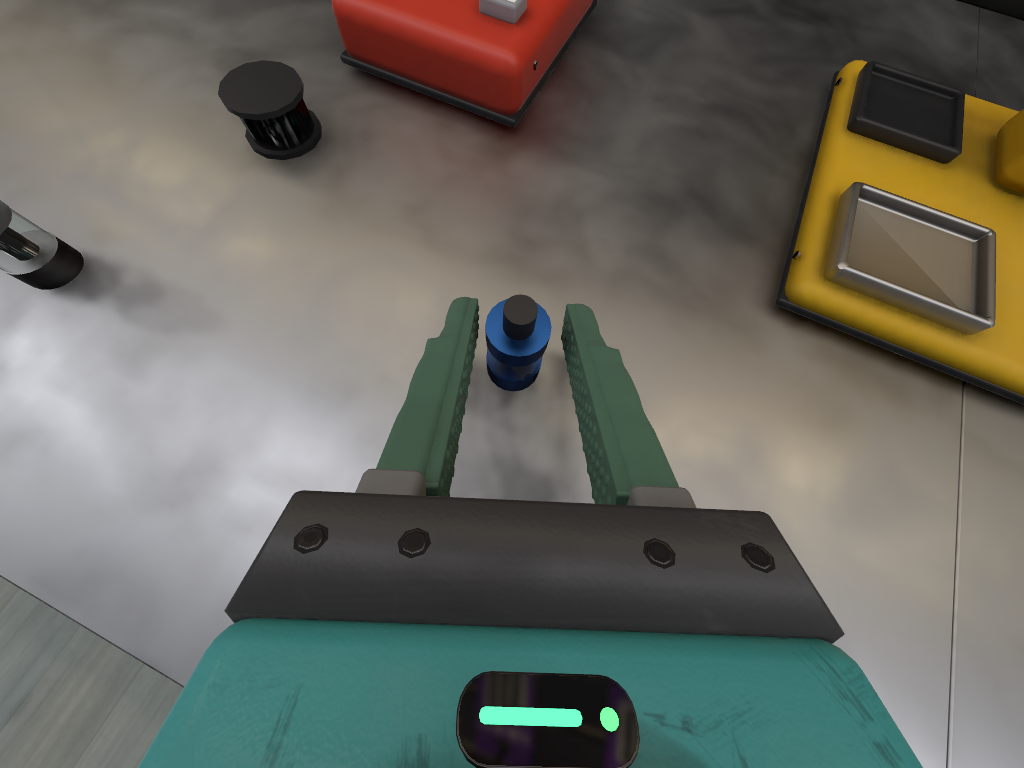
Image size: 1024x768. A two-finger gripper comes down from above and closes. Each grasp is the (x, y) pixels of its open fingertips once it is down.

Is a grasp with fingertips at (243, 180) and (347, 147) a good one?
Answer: No

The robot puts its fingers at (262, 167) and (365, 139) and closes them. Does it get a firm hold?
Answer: No

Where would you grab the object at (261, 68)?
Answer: [[223, 141], [333, 106]]

